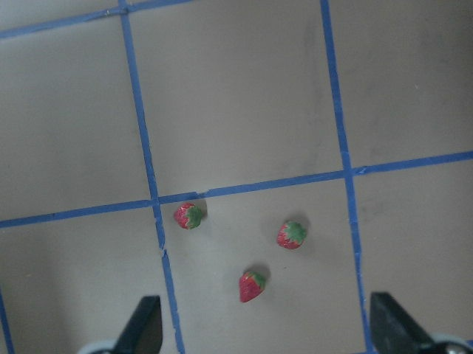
Does the extended centerline of the gripper come within 39 mm of the strawberry at (x=291, y=235)? (Y/N) -> N
How far should the end effector advance along its axis to be level with the strawberry at (x=291, y=235)? (Unit: mm) Answer in a sentence. -> To be level with the strawberry at (x=291, y=235), the gripper must still advance 239 mm.
